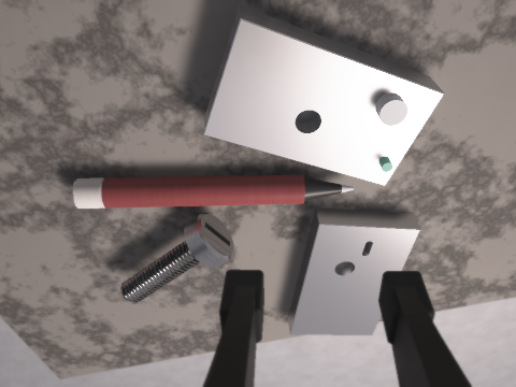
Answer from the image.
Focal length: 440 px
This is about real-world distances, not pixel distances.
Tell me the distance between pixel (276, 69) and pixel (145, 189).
9.4 cm
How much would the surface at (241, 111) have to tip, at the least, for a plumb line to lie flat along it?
90°
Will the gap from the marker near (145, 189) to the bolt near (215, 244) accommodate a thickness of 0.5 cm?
Yes
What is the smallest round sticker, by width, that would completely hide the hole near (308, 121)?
1.2 cm
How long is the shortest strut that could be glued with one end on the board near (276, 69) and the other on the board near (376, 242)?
3.3 cm
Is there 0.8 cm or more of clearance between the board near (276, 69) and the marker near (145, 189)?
Yes
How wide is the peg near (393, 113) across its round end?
1.3 cm
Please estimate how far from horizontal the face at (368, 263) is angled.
0°
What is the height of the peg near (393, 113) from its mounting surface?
0.7 cm
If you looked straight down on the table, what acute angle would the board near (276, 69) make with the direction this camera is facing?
67°
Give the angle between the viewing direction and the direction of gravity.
38°
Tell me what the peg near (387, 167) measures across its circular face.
0.5 cm
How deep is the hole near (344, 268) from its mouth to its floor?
0.6 cm
